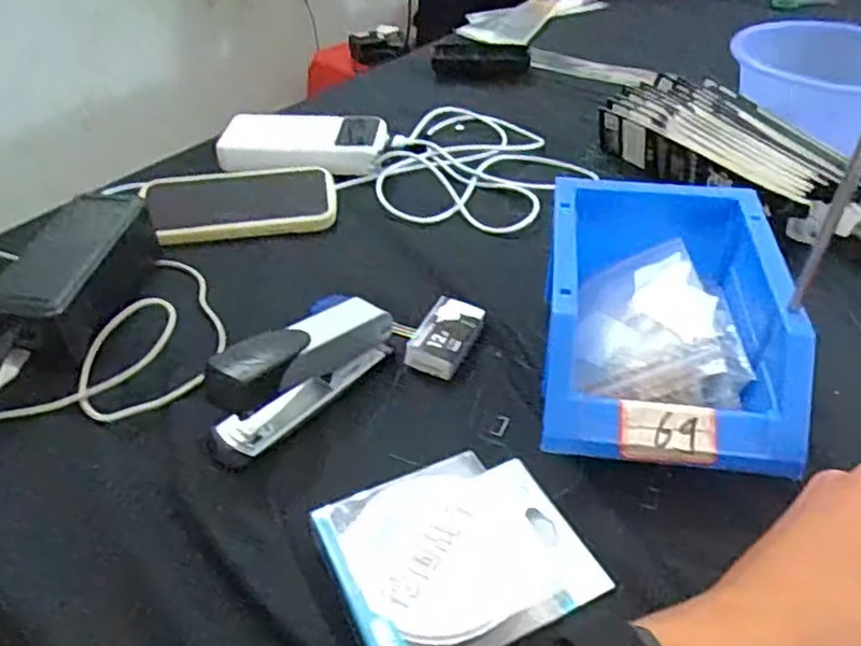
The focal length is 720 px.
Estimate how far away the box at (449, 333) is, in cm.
44.5
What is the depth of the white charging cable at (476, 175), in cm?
61.7
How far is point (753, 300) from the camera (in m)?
0.371
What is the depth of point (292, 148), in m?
0.602
